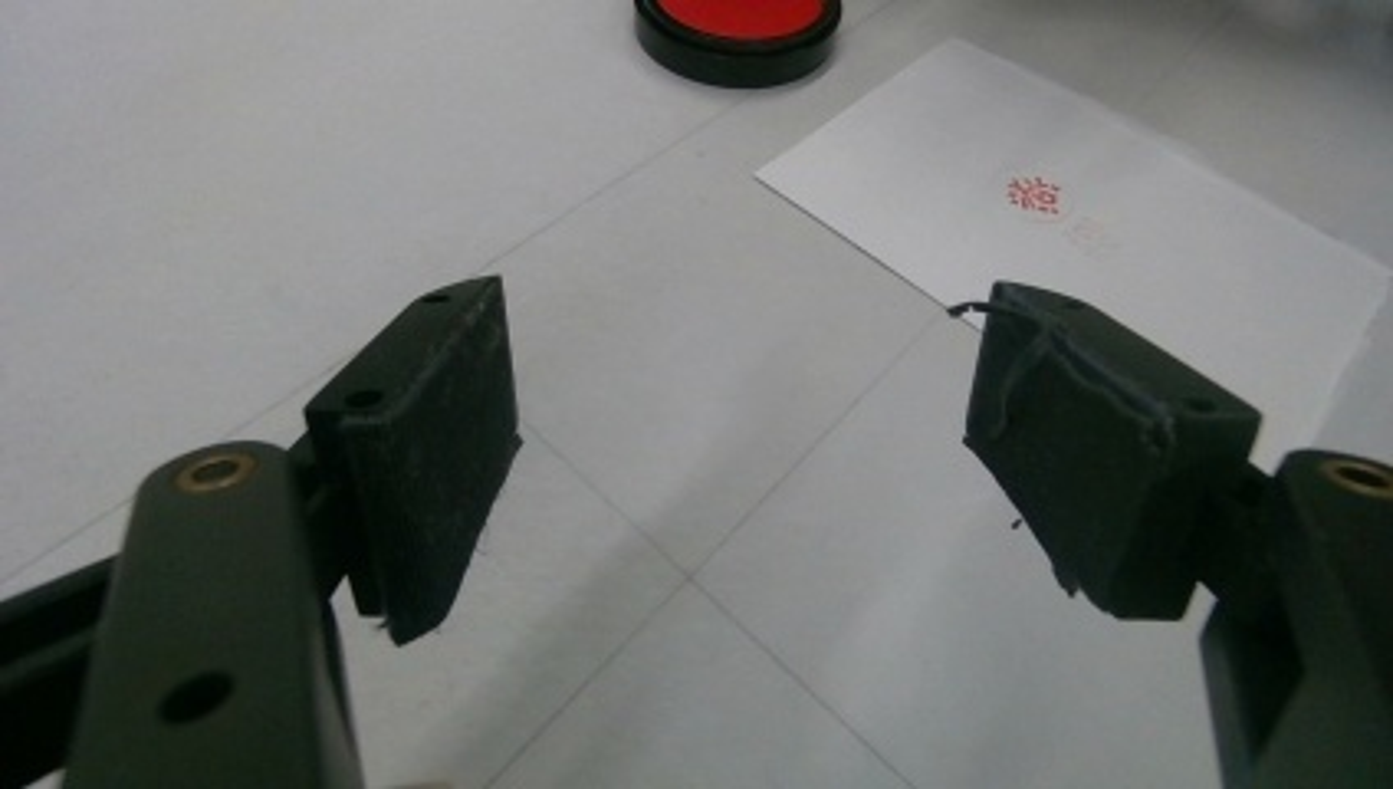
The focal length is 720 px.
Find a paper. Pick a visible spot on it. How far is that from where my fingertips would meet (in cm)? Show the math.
Where the fingertips would meet: at (728, 364), depth ~ 10.8 cm
Paper: at (980, 175), depth ~ 21.2 cm
Forward = object depth - fingertip depth = 21.2 - 10.8 = 10.4 cm
Right of the fingertips ~ 8.0 cm
Down from the fingertips ~ -6.1 cm
Straight-line distance = sqrt(forward**2 + right**2 + down**2) = sqrt(10.4**2 + 8.0**2 + (-6.1)**2) = 14.5 cm
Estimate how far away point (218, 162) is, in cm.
19.6
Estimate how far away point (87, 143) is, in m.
0.196
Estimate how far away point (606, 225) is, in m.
0.192
